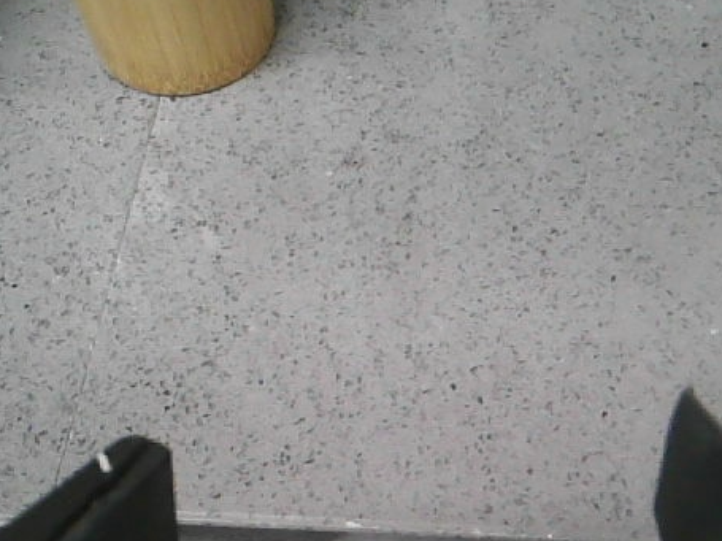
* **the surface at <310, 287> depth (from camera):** 29.0 centimetres
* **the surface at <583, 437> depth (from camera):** 25.7 centimetres
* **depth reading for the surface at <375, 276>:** 29.1 centimetres
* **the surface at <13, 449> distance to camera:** 26.4 centimetres
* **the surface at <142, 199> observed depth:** 31.4 centimetres
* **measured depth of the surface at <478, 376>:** 26.9 centimetres
